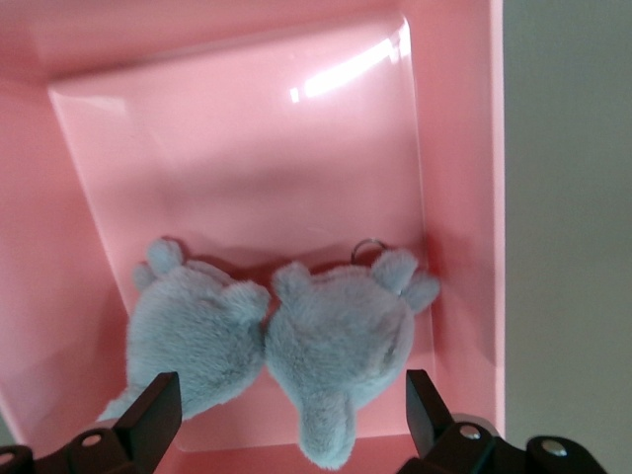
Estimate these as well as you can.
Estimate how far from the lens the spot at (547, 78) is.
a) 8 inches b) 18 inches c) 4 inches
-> a) 8 inches
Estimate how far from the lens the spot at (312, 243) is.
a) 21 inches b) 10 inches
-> b) 10 inches
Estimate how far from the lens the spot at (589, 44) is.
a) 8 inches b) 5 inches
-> a) 8 inches
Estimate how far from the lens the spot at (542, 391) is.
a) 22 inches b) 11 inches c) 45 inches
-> b) 11 inches
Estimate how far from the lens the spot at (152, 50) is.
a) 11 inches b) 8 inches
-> b) 8 inches
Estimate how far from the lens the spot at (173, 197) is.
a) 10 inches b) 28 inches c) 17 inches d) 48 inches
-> a) 10 inches
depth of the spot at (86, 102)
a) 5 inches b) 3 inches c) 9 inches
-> c) 9 inches
